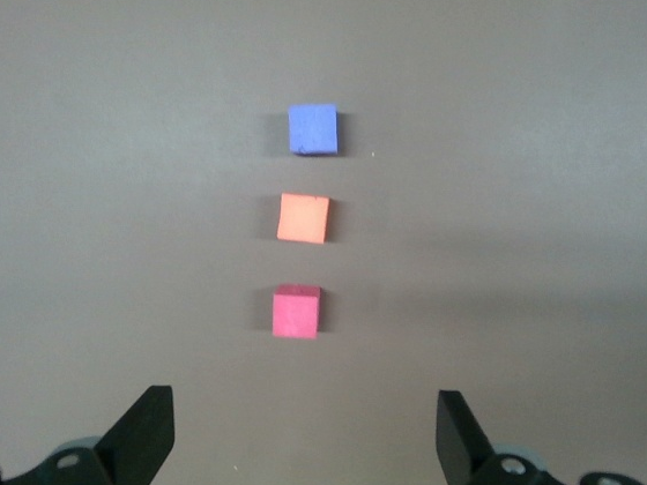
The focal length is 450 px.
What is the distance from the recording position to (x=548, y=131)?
0.620m

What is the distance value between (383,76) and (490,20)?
163 millimetres

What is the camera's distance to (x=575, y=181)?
62.7 cm

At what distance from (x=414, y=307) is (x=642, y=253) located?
342 millimetres

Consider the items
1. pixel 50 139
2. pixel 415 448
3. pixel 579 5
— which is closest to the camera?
pixel 579 5

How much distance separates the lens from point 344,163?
63.8 centimetres

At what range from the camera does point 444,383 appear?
67.6 cm

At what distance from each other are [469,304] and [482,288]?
30mm

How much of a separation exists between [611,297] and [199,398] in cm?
64.3

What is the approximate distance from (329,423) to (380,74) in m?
0.524

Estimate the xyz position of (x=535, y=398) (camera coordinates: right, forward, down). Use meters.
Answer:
(0.325, 0.673, 0.240)

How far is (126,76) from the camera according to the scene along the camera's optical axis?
633 millimetres

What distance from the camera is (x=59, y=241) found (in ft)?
2.198

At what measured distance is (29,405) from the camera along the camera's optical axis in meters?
0.708

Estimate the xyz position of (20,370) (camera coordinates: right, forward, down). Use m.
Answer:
(-0.472, 0.700, 0.199)

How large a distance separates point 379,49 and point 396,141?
0.418 ft

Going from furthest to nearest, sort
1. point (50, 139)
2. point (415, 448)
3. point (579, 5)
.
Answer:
1. point (415, 448)
2. point (50, 139)
3. point (579, 5)

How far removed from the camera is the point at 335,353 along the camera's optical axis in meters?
0.677

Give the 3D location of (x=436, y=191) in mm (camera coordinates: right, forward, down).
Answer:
(161, 638, -73)

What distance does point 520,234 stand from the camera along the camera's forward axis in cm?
64.1

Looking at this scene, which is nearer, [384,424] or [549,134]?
[549,134]

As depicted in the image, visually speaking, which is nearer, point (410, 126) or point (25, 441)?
point (410, 126)
